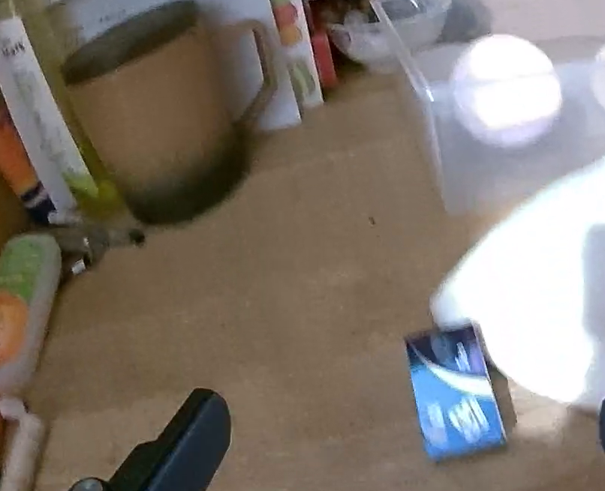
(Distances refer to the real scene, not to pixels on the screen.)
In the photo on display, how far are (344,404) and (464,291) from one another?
63 mm

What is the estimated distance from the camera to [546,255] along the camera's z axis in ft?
0.472

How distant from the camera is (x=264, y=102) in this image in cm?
29.0

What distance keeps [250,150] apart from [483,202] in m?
0.169

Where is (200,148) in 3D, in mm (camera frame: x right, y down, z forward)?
(-59, -55, 256)

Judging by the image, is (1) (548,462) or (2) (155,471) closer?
(2) (155,471)

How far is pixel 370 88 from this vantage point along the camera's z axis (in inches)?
13.34

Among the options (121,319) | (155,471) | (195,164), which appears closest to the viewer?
(155,471)

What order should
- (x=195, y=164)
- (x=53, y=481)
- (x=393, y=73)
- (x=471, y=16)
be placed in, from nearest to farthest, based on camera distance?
1. (x=53, y=481)
2. (x=195, y=164)
3. (x=471, y=16)
4. (x=393, y=73)

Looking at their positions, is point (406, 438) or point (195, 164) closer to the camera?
point (406, 438)

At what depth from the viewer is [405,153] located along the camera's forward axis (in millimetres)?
266

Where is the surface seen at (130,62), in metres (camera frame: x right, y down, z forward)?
(-0.089, -0.088, 0.206)

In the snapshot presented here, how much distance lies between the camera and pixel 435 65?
27.5cm

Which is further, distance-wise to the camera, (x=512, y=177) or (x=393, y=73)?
(x=393, y=73)

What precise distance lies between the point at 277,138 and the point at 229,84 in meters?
0.054

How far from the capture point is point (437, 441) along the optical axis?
0.137 meters

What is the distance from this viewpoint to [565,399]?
13.4cm

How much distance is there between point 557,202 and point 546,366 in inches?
2.35

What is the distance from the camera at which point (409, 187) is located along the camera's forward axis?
24.3 cm

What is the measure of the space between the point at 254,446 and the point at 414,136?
0.199m

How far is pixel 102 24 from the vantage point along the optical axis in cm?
26.5

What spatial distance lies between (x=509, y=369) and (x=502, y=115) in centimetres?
10.4

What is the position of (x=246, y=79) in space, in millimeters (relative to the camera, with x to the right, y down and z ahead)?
(-40, -107, 288)
